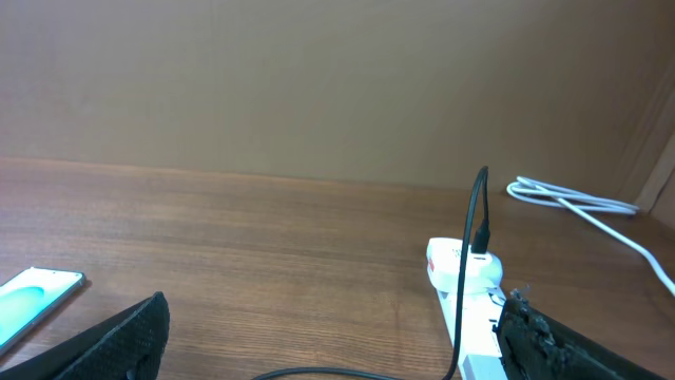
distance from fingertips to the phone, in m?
0.388 meters
